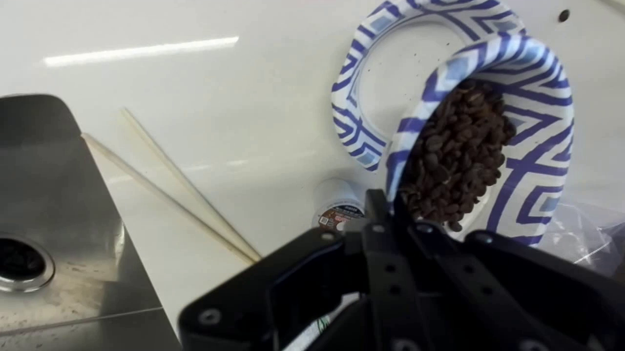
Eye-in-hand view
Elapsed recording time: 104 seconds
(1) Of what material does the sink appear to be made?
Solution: Stainless steel
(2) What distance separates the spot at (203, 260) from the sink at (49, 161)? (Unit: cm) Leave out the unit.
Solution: 27.9
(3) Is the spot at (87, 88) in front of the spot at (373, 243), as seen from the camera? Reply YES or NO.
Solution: NO
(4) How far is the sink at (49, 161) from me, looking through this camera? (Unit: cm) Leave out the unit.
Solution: 46.6
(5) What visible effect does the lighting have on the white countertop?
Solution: A bright streak of reflected light
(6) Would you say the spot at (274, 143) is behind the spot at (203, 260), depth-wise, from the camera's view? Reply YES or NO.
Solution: NO
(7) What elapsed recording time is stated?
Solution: 104 seconds
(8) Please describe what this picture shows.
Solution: A black robotic gripper holds a patterned bowl of small dark brown pieces over a white countertop, beside another patterned piece of tableware, a pair of thin sticks and a metal sink.
